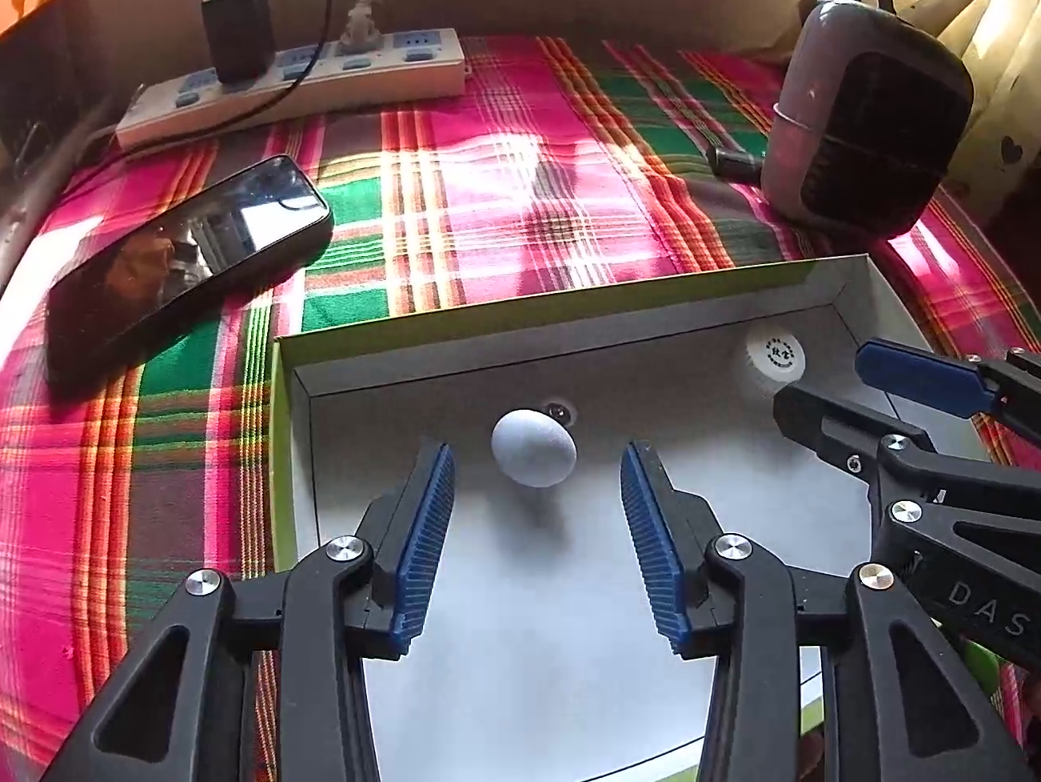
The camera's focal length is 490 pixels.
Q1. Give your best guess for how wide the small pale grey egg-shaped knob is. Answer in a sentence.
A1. I'd estimate 2.4 cm.

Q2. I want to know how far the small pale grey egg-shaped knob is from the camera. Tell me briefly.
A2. About 13.6 cm.

